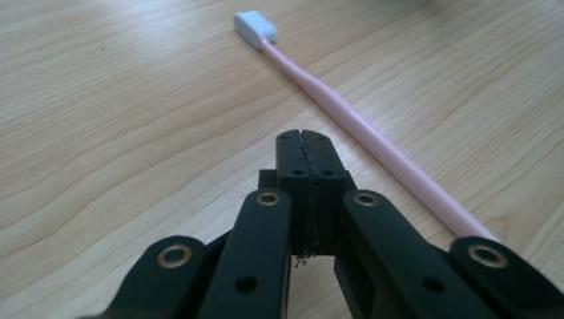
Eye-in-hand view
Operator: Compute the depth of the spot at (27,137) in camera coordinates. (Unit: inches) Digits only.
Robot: 6
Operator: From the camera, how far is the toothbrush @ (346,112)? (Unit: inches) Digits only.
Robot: 6
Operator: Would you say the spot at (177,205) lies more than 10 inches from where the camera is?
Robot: No.
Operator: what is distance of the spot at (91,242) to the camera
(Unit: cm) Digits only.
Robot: 12
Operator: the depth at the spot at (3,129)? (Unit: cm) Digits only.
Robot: 15
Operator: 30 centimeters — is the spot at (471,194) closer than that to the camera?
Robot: Yes.
